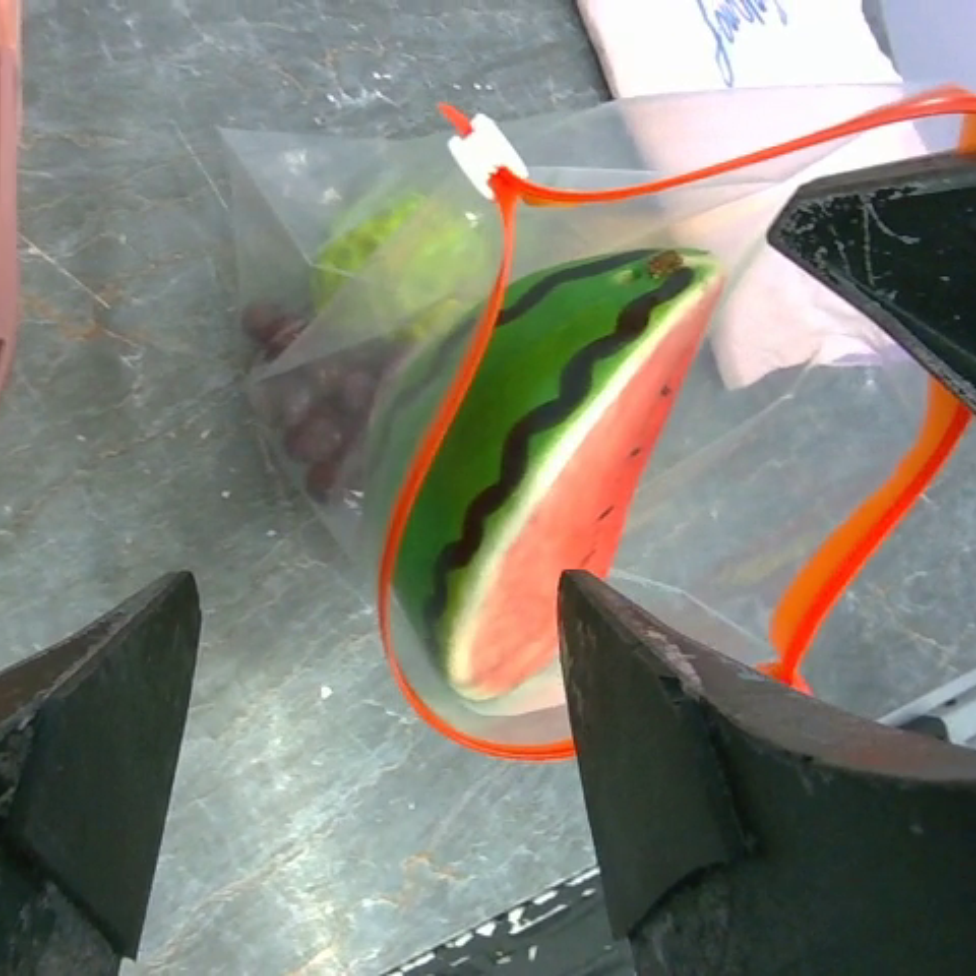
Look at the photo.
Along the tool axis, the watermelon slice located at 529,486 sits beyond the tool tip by 24 mm.
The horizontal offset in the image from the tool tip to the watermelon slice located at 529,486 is 32 mm right.
